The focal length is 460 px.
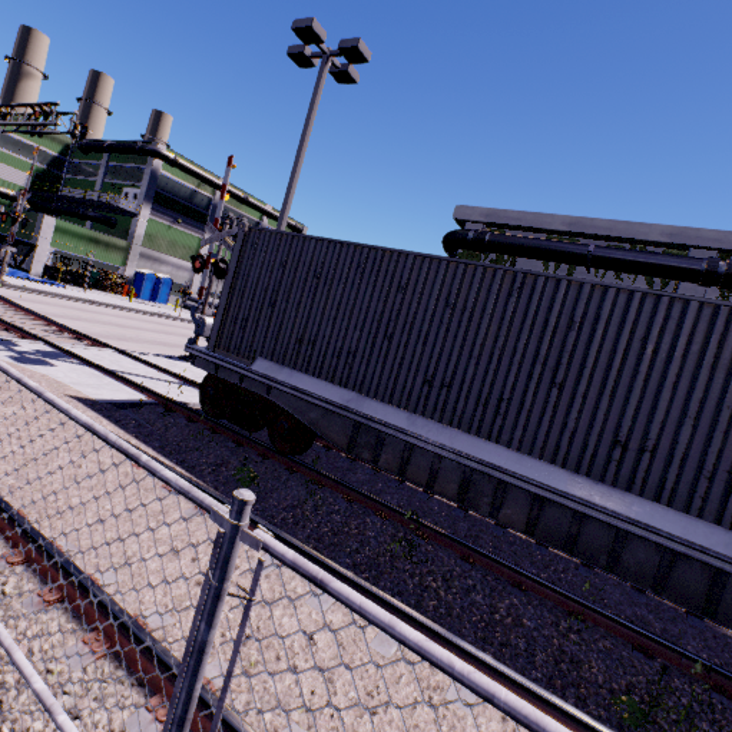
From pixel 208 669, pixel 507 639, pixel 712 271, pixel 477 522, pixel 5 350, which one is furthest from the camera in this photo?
pixel 712 271

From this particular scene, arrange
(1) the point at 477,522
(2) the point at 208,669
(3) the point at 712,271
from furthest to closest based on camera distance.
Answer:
(3) the point at 712,271 → (1) the point at 477,522 → (2) the point at 208,669

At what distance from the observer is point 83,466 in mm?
5806

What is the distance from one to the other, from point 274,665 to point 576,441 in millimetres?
4280

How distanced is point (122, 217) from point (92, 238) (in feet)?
18.7

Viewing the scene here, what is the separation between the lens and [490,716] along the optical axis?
3824mm

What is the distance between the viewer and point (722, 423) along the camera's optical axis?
524 cm

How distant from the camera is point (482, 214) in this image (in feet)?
78.4

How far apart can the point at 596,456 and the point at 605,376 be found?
0.99 metres

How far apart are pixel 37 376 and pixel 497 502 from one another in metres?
8.96

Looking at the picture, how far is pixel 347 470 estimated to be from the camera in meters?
9.05

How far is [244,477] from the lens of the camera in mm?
7113

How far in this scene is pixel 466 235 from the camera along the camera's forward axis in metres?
23.6

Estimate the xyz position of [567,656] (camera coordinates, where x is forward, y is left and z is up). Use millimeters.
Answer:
(5153, -2139, -3092)

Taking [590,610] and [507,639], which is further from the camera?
[590,610]

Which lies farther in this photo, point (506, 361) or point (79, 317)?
point (79, 317)

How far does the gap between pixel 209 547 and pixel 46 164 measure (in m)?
60.3

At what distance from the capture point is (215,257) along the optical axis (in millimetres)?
15868

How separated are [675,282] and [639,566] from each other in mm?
19213

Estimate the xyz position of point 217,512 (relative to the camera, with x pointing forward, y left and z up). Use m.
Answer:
(1.36, 0.45, -0.43)

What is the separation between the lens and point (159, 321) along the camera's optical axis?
29.5 meters

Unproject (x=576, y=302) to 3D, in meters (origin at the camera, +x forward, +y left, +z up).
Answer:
(6.00, -2.68, 0.82)

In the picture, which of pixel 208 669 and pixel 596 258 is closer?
pixel 208 669
